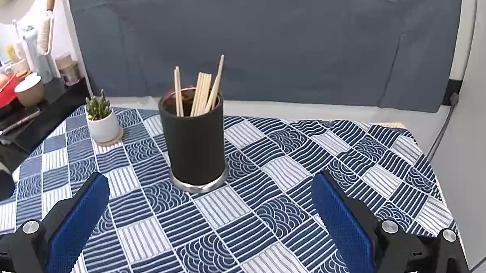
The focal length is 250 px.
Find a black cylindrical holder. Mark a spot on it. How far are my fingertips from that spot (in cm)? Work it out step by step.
Where the fingertips would meet: pixel (208, 173), depth ~ 12.9 cm
Black cylindrical holder: pixel (195, 139), depth ~ 38.8 cm
Ahead = object depth - fingertip depth = 38.8 - 12.9 = 25.9 cm
Right of the fingertips ~ -1.9 cm
Down from the fingertips ~ 1.8 cm
Total distance = sqrt(ahead**2 + right**2 + down**2) = sqrt(25.9**2 + (-1.9)**2 + 1.8**2) = 26.0 cm
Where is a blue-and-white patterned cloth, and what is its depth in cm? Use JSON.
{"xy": [240, 266], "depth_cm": 30.9}
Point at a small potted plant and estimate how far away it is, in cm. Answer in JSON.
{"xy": [102, 118], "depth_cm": 56.1}
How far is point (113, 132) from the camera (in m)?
0.575
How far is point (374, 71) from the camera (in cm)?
55.6
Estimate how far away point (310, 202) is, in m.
0.394
